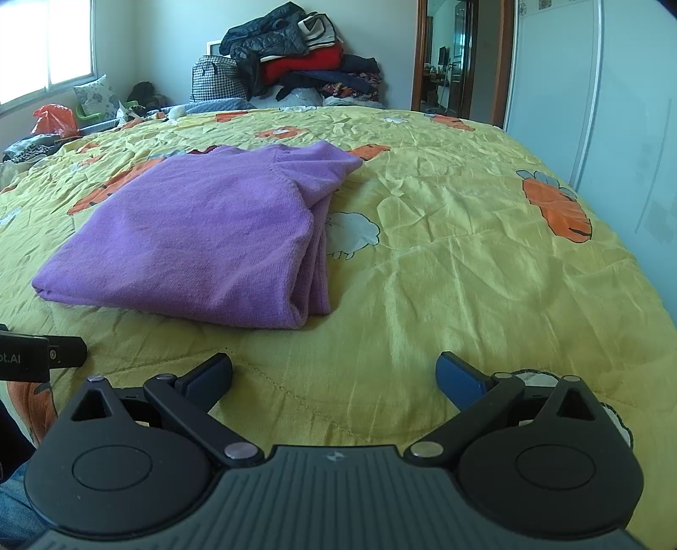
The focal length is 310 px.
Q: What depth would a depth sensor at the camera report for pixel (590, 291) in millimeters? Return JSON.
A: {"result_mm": 180}
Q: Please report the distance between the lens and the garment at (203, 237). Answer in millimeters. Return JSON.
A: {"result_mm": 191}
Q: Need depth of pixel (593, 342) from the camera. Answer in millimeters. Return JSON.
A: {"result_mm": 145}
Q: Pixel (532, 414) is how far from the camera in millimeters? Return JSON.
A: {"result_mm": 76}
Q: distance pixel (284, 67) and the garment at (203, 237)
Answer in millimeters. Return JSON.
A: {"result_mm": 2116}
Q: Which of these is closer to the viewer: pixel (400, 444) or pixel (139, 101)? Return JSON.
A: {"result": "pixel (400, 444)"}
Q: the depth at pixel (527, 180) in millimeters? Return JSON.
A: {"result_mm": 360}
